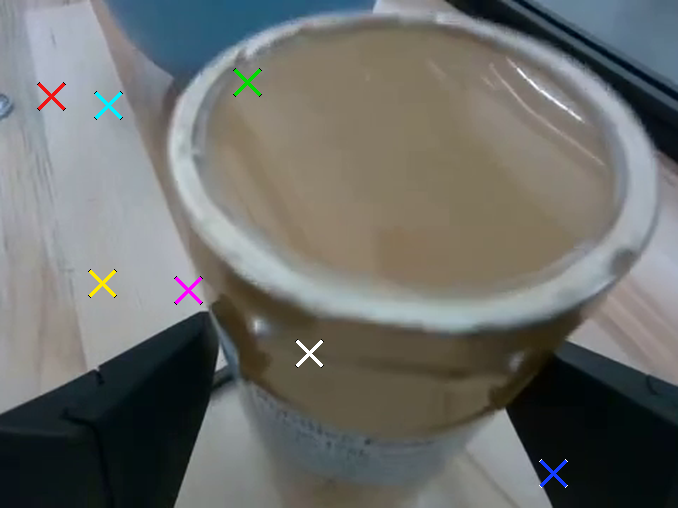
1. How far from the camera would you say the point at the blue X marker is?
85 mm.
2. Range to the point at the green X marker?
86 mm.
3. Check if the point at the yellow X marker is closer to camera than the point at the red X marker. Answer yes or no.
Yes.
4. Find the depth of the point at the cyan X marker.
240 mm.
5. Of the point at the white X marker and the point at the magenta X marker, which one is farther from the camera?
The point at the magenta X marker.
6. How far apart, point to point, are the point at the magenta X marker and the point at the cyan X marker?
135 mm.
